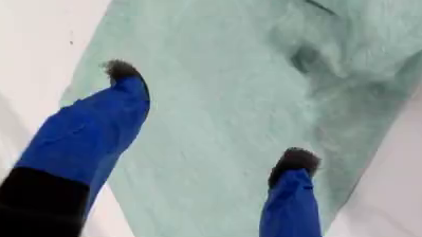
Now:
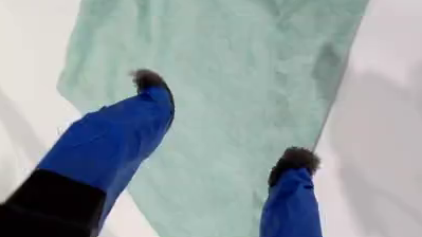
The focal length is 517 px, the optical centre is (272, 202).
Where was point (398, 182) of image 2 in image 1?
[403, 211]
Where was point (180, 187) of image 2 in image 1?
[179, 197]
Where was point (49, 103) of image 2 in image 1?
[43, 100]
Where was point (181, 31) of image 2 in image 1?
[187, 41]
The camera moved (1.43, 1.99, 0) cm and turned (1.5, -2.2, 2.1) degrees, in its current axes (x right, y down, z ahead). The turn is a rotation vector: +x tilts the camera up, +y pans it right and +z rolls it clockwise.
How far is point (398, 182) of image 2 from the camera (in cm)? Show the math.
In image 1: (403, 211)
Lens distortion: small
Corrected for the turn = (403, 211) rotated by (-1.5, 2.2, -2.1) degrees = (425, 219)
Parallax in y = 219 − 182 = 37 px
Pixels from centre = 219 − 202 = 17 px
Depth = (focal length × move down − pixels from centre × move ahead) ÷ parallax = (517 × 1.99 − 17 × 0) ÷ 37 = (1028.83 − 0) ÷ 37 = 1028.83 ÷ 37 = 27.8 cm
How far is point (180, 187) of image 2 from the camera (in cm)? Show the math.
In image 1: (179, 197)
Lens distortion: small
Corrected for the turn = (179, 197) rotated by (-1.5, 2.2, -2.1) degrees = (199, 214)
Parallax in y = 214 − 187 = 27 px
Pixels from centre = 214 − 202 = 12 px
Depth = (focal length × move down − pixels from centre × move ahead) ÷ parallax = (517 × 1.99 − 12 × 0) ÷ 27 = (1028.83 − 0) ÷ 27 = 1028.83 ÷ 27 = 38.1 cm
